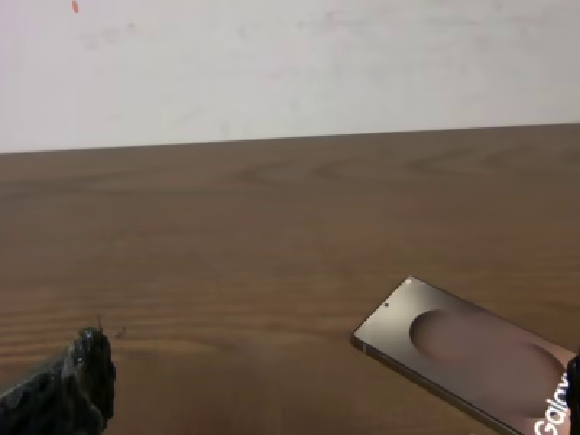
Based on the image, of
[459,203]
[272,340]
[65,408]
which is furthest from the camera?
[459,203]

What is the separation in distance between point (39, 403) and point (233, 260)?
12.88 inches

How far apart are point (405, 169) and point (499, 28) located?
22.2cm

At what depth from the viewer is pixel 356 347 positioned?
31.3cm

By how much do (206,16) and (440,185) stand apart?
32.2 cm

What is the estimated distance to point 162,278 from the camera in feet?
1.279

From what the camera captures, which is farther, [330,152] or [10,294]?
[330,152]

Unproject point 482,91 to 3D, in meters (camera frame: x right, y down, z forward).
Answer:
(0.254, -0.167, 0.591)

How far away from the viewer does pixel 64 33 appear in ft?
1.782

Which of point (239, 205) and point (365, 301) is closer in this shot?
point (365, 301)

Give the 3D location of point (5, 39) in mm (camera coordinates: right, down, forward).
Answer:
(-307, -194, 545)

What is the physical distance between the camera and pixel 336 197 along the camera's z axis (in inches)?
19.01

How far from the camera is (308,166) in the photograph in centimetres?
54.4

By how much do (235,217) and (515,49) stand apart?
413mm

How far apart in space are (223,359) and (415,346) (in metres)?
0.125

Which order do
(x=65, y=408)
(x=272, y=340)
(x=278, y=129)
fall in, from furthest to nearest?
(x=278, y=129) > (x=272, y=340) > (x=65, y=408)

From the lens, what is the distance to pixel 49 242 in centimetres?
44.5

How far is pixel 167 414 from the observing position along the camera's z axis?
0.284 meters

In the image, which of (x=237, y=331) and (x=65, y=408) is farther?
(x=237, y=331)

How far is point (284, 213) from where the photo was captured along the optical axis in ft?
1.513

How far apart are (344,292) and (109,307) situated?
17.4cm

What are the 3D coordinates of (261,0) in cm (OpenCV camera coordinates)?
(-3.2, -24.3, 52.8)

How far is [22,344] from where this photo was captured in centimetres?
34.1
